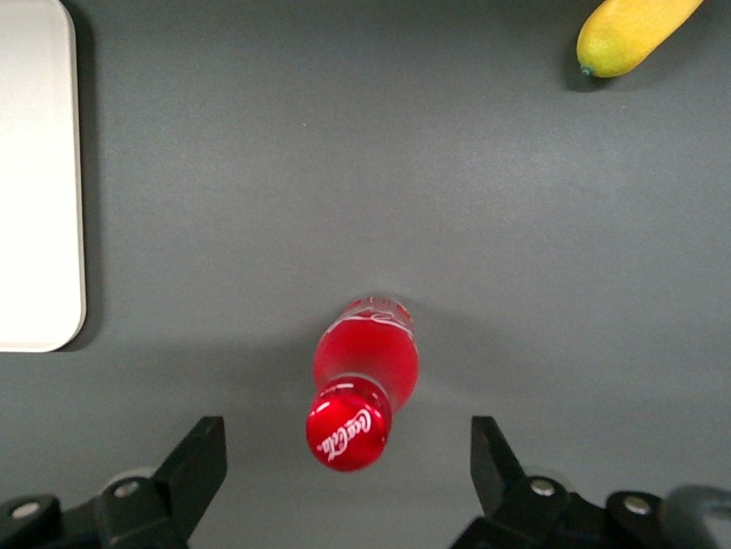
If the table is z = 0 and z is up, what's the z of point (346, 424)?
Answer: 18.8 centimeters
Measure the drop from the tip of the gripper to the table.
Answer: 17.0 centimeters
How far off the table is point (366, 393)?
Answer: 18.2 centimeters
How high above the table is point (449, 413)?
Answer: 0.0 centimeters
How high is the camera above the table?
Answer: 32.1 centimeters
